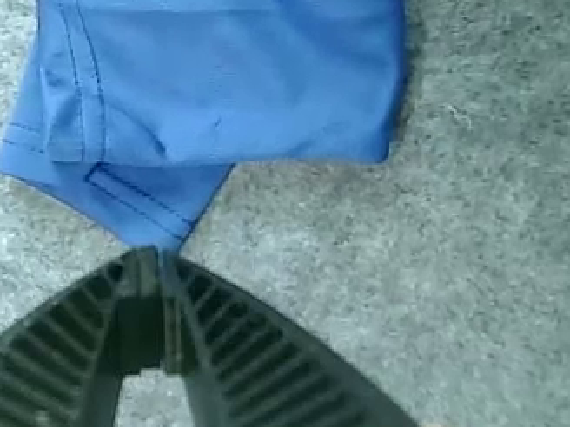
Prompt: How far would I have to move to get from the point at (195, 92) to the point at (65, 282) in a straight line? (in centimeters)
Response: 8.4 cm

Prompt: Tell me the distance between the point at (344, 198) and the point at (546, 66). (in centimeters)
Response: 7.2 cm

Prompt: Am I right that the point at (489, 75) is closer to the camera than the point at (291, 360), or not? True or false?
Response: False

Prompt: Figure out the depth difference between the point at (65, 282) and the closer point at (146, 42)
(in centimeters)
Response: 4.0 cm

